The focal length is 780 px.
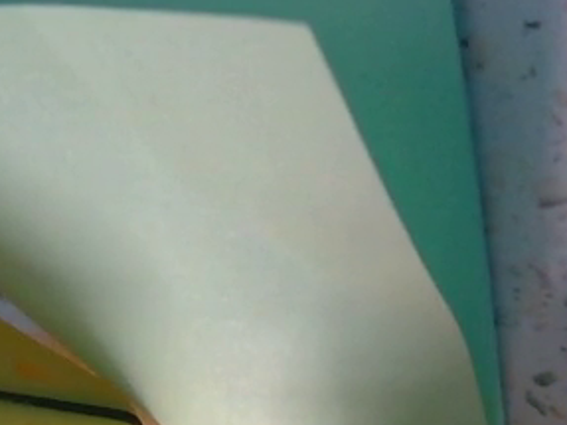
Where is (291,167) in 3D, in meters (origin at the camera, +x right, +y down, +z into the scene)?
(0.001, -0.004, 0.075)

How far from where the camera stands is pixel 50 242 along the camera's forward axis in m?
0.100

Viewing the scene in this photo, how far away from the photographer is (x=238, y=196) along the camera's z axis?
0.261ft

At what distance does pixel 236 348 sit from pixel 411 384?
0.83 inches

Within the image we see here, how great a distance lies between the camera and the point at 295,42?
0.072 m

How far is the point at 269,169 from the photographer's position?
7.7 cm

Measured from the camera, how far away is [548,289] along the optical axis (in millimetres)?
68

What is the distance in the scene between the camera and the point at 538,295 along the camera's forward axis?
0.225 feet

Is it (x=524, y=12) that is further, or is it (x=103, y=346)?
(x=103, y=346)

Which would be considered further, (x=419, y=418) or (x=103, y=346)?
(x=103, y=346)

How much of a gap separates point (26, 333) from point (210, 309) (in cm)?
3.8

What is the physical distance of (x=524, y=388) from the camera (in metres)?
0.072

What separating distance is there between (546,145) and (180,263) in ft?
0.138

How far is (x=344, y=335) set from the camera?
3.09 inches

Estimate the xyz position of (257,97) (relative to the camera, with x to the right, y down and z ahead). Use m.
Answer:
(-0.002, -0.011, 0.075)

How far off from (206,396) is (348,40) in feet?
0.153

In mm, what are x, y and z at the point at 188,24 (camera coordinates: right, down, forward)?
(-9, -18, 77)

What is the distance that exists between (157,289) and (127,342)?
0.011 metres

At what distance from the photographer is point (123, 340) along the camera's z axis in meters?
0.098

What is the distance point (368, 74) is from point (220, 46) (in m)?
0.015
